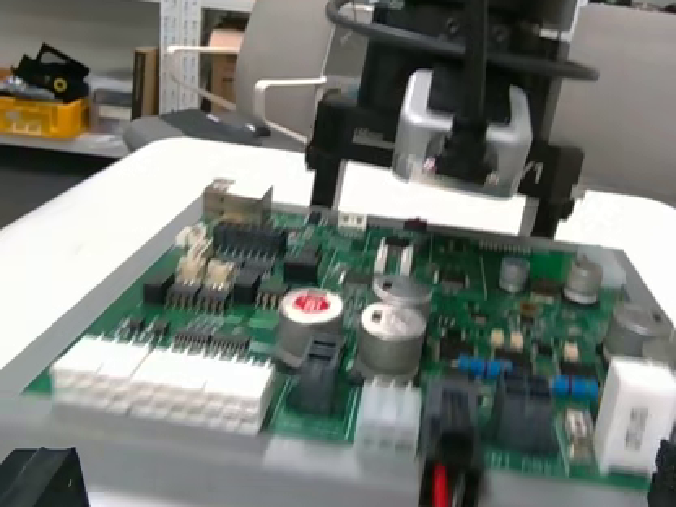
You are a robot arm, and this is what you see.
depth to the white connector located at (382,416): 6.0 in
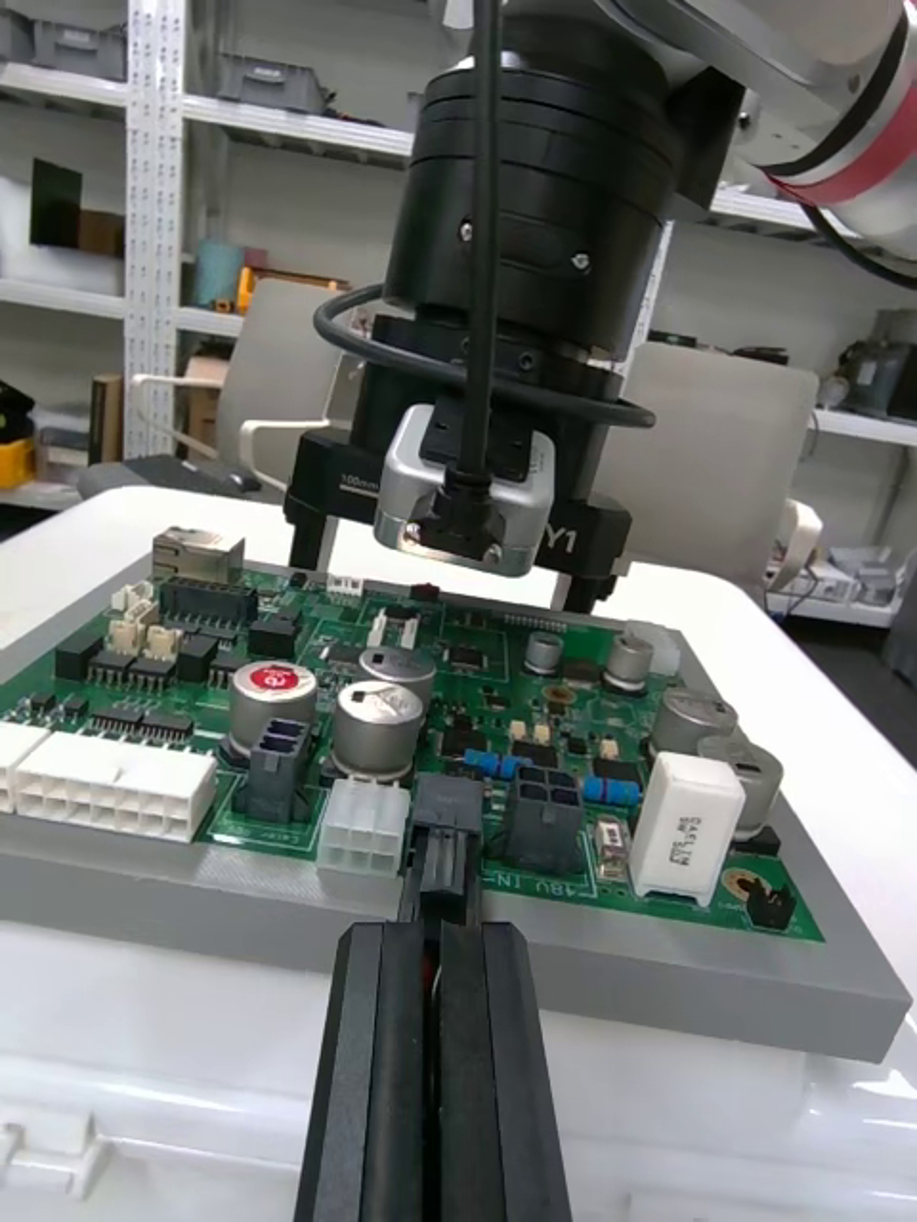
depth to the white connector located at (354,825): 5.0 in
